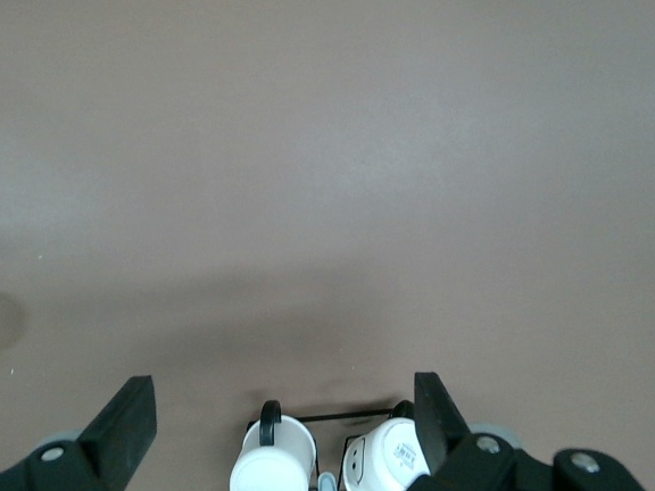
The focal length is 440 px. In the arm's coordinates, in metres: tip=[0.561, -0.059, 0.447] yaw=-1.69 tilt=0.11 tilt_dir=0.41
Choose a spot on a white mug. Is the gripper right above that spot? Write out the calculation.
White mug: pixel (383, 460)
Going straight down, the gripper lands at: (322, 256)
Error right in the picture ≈ 0.070 m
Error up in the picture ≈ -0.212 m
Picture right, in the arm's axes = (cos(yaw), sin(yaw)) = (cos(-1.69), sin(-1.69)) = (-0.119, -0.993)
Picture up, in the arm's axes = (-sin(yaw), cos(yaw)) = (0.993, -0.119)
Move = error right × picture right + error up × picture up = 0.070 × (-0.119, -0.993) + (-0.212) × (0.993, -0.119) = (-0.219, -0.044) m
New position = tip + move = (0.561, -0.059) + (-0.219, -0.044) = (0.342, -0.103) m
Distance to move = √((-0.219)² + (-0.044)²) = 0.223 m
Lined up (within 0.02 m)? 0.223 ≥ 0.02, so no
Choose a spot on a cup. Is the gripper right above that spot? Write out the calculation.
Cup: pixel (278, 457)
Going straight down, the gripper lands at: (322, 256)
Error right in the picture ≈ -0.048 m
Error up in the picture ≈ -0.211 m
Picture right, in the arm's axes = (cos(yaw), sin(yaw)) = (cos(-1.69), sin(-1.69)) = (-0.119, -0.993)
Picture up, in the arm's axes = (-sin(yaw), cos(yaw)) = (0.993, -0.119)
Move = error right × picture right + error up × picture up = -0.048 × (-0.119, -0.993) + (-0.211) × (0.993, -0.119) = (-0.204, 0.073) m
New position = tip + move = (0.561, -0.059) + (-0.204, 0.073) = (0.357, 0.014) m
Distance to move = √((-0.204)² + 0.073²) = 0.217 m
Lined up (within 0.02 m)? 0.217 ≥ 0.02, so no
